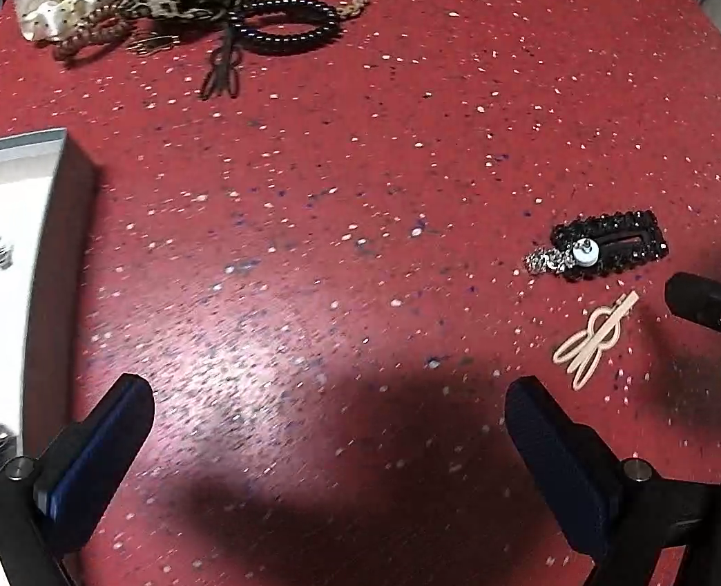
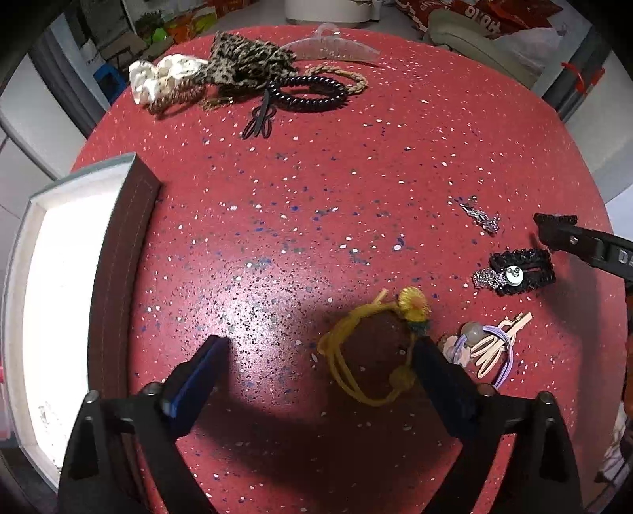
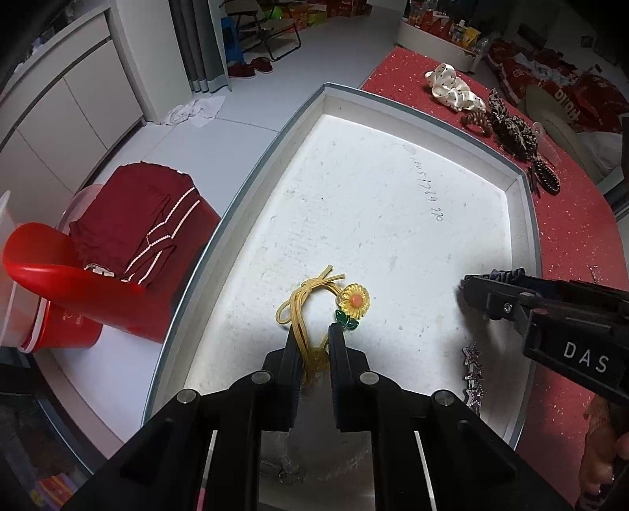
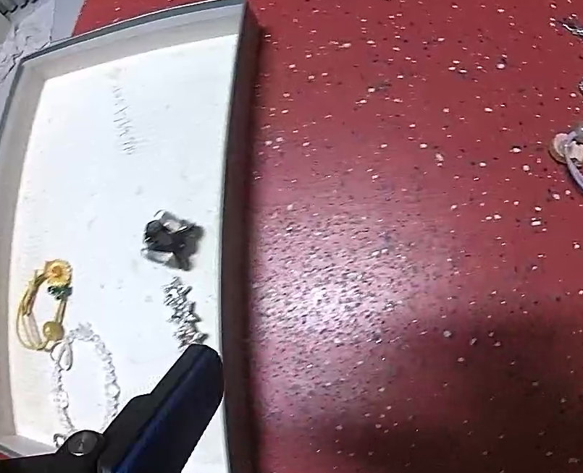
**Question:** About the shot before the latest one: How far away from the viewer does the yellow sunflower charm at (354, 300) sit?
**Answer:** 13.3cm.

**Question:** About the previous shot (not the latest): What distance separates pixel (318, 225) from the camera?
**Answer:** 15.6cm.

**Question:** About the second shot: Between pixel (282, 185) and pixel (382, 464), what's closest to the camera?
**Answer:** Pixel (382, 464).

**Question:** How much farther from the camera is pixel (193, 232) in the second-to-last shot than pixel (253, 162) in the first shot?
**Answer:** 29.6cm.

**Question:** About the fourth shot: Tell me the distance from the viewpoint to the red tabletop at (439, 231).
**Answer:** 22.7cm.

